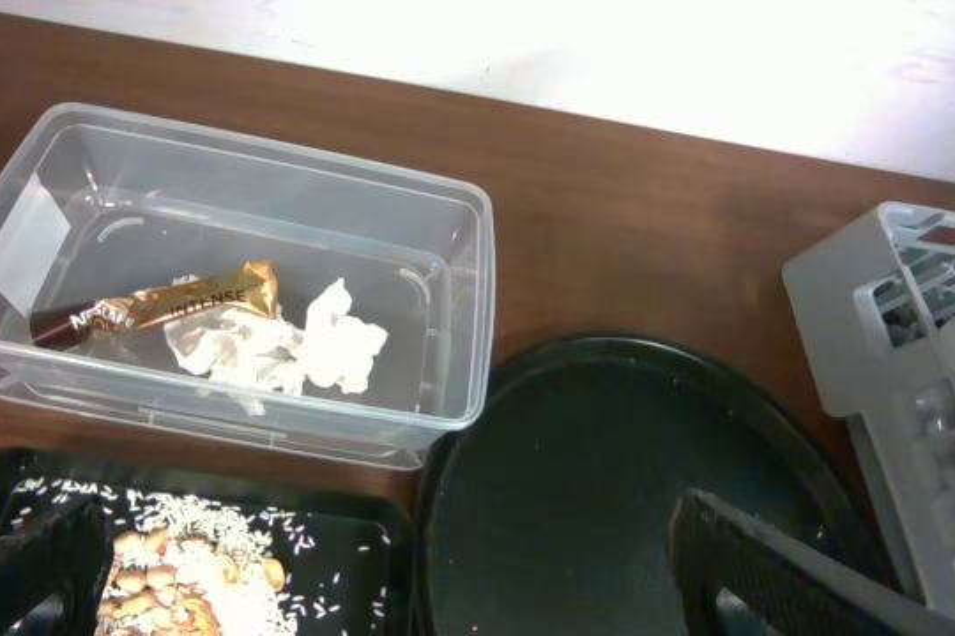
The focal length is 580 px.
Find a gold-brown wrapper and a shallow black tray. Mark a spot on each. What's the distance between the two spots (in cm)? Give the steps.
Gold-brown wrapper: pixel (244, 290), depth ~ 40.3 cm
Shallow black tray: pixel (347, 520), depth ~ 39.4 cm
Difference across the image ~ 17.4 cm
Depth difference = 40.3 - 39.4 = 0.9 cm
Straight-line distance = sqrt(difference across the image**2 + depth difference**2) = sqrt(17.4**2 + 0.9**2) = 17.4 cm
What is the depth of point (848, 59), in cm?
56.2
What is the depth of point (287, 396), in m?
0.33
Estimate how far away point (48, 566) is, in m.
0.08
